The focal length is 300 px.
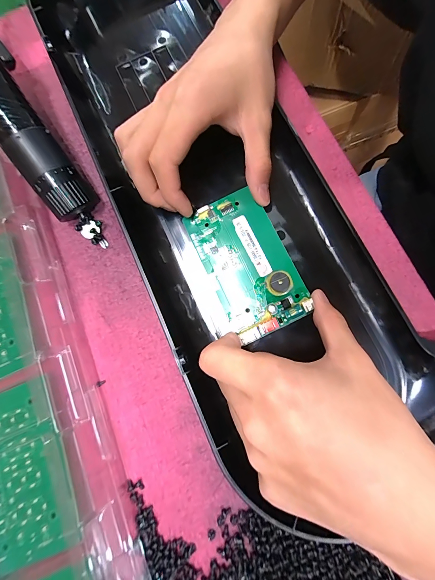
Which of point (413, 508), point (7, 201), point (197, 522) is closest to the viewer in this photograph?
point (413, 508)

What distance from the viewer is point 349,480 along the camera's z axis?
0.131 meters

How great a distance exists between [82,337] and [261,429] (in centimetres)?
15.4

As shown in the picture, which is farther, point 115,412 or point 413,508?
point 115,412

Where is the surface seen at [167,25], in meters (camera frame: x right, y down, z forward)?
(-0.046, -0.255, 0.269)

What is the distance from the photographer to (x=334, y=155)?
0.227 metres

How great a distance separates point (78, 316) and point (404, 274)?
0.811 feet

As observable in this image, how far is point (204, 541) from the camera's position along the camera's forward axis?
0.209m

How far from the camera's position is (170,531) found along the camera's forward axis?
0.212 meters

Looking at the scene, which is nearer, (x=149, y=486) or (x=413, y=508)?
(x=413, y=508)

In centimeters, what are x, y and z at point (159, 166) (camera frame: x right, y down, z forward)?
(-3.6, -8.2, 19.3)

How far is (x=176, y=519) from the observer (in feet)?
0.699

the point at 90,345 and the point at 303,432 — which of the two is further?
the point at 90,345

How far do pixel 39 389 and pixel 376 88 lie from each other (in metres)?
0.623

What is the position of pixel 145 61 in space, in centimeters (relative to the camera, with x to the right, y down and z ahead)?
(-6.3, -20.7, 25.8)

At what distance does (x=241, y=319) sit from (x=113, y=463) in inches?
5.08

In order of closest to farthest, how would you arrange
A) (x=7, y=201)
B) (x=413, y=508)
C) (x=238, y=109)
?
(x=413, y=508) < (x=238, y=109) < (x=7, y=201)

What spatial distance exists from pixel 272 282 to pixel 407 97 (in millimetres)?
225

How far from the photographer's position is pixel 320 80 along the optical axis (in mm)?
464

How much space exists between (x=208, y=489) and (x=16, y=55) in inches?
15.89

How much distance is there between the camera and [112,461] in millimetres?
220

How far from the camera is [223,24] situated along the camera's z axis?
7.56 inches

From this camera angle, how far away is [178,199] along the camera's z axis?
0.211m
